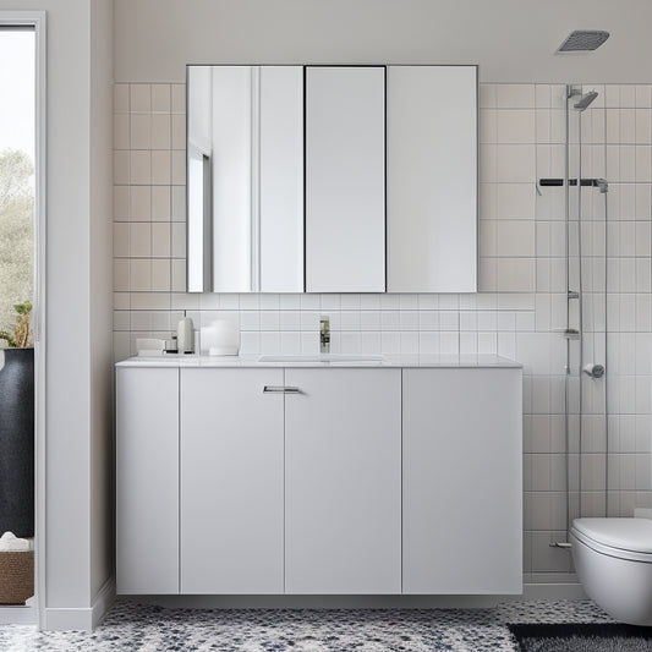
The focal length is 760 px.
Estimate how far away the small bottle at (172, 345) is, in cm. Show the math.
Endpoints: (171, 334), (171, 353)
True span ~ 7.8 cm
Apparent span = 353 - 334 = 19 px
Depth = focal length * true span / apparent span = 760 * 7.8 / 19 = 312.0 cm
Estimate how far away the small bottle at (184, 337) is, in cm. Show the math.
Endpoints: (185, 316), (186, 354)
True span ~ 14.6 cm
Apparent span = sqrt((186 - 185)**2 + (354 - 316)**2) = 38 px
Depth = focal length * true span / apparent span = 760 * 14.6 / 38 = 292.0 cm
